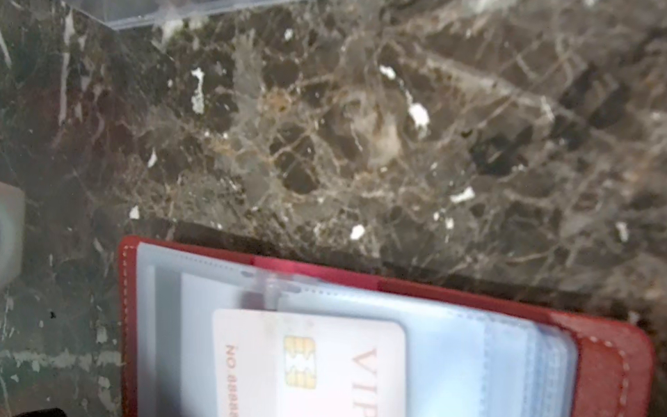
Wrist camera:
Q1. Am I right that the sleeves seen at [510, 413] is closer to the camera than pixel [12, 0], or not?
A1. yes

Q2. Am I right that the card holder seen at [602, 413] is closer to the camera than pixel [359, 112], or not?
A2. yes

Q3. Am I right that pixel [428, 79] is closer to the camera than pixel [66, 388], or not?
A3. yes

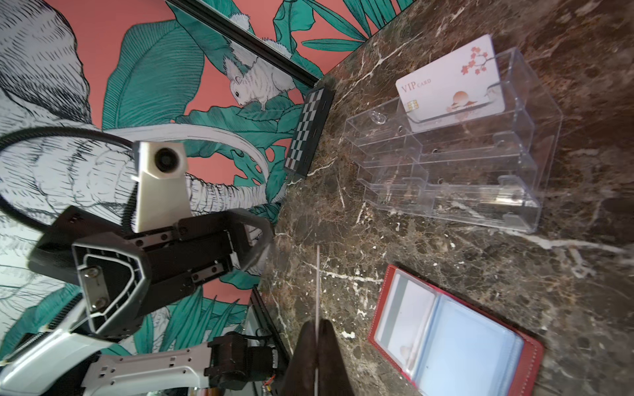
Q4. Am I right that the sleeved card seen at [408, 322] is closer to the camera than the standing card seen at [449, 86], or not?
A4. no

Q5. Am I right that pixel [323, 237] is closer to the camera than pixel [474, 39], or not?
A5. no

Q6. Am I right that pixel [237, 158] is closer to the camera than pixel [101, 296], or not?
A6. no

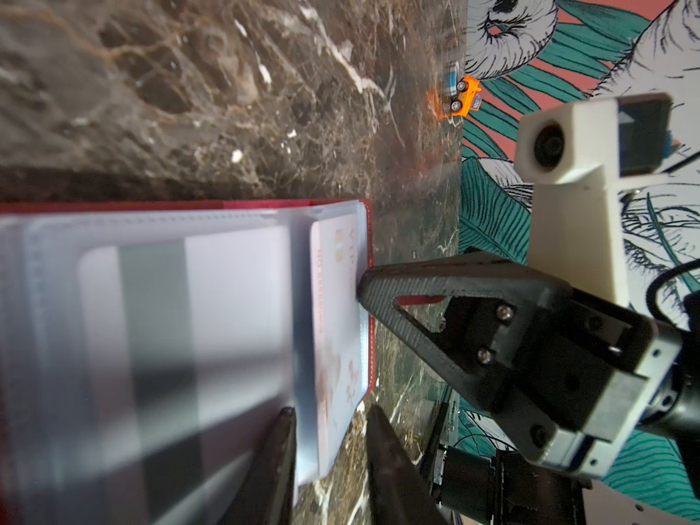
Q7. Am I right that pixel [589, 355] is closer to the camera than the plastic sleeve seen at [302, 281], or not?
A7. no

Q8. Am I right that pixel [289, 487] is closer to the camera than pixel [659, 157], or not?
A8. yes

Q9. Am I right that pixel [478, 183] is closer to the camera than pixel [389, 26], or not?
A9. no

